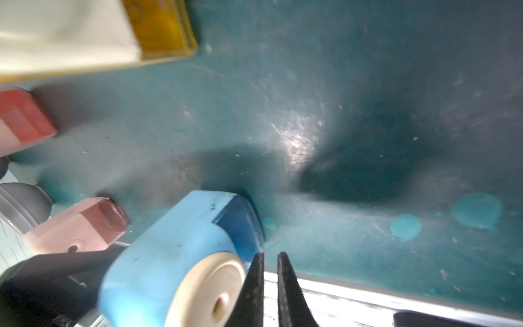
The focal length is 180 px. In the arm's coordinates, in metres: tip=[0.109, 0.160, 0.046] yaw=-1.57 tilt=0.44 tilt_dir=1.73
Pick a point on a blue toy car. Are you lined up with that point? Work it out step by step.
Blue toy car: at (240, 223)
Where the gripper would land: (289, 212)
Gap right in the image ~ -0.028 m
Gap up in the image ~ -0.005 m
Image right, in the arm's axes = (cos(yaw), sin(yaw)) = (cos(-1.57), sin(-1.57)) = (0.001, -1.000)
Image up, in the arm's axes = (-sin(yaw), cos(yaw)) = (1.000, 0.001)
Move = gap right * image right + gap up * image up = -0.028 * (0.001, -1.000) + (-0.005) * (1.000, 0.001) = (-0.005, 0.028) m
Goal = tip + move = (0.109, 0.160) + (-0.005, 0.028) = (0.104, 0.188) m
Distance to move = sqrt((-0.005)**2 + 0.028**2) = 0.028 m
Lined up (within 0.02 m)? 0.028 >= 0.02, so no
